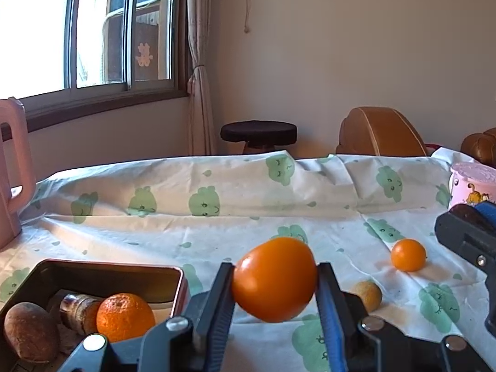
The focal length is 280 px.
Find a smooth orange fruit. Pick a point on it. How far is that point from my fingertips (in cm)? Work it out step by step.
Where the fingertips would meet: at (274, 273), depth ≈ 13.1 cm
Smooth orange fruit: at (274, 280), depth ≈ 10.1 cm
Ahead = object depth − fingertip depth = 10.1 − 13.1 = -3.0 cm
Right of the fingertips ≈ 0.0 cm
Down from the fingertips ≈ -0.5 cm
Straight-line distance = √(ahead² + right² + down²) = √((-3.0)² + 0.0² + (-0.5)²) = 3.0 cm
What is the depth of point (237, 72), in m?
2.365
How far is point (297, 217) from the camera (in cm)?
38.3
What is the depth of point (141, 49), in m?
1.682
